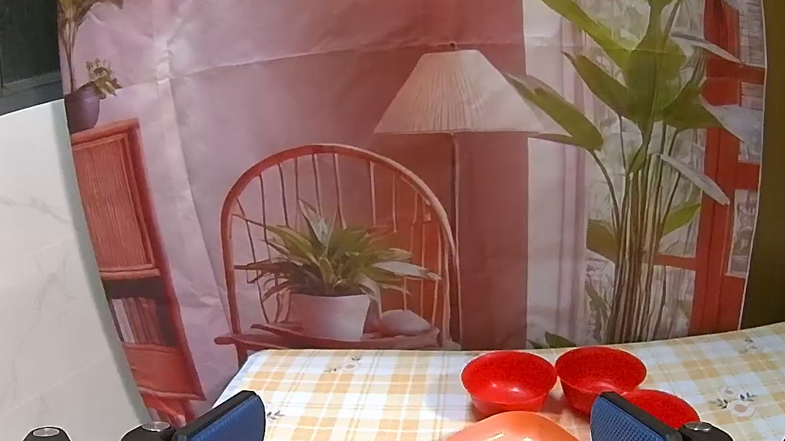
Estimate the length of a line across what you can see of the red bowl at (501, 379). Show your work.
Physical size ≈ 10.8 cm
Opposite edges: (464, 386), (556, 377)
Size in pixels = √((556 - 464)² + (386 - 377)²) = 92 px
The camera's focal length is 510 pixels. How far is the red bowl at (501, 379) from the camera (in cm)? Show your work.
Depth = focal length · physical size / size in pixels = 510 · 10.8 / 92 = 59.9 cm
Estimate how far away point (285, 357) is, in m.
0.737
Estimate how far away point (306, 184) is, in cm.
73.1
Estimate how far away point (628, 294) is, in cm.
73.4
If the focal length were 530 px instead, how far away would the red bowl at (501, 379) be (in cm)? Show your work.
Depth = focal length · physical size / size in pixels = 530 · 10.8 / 92 = 62.2 cm
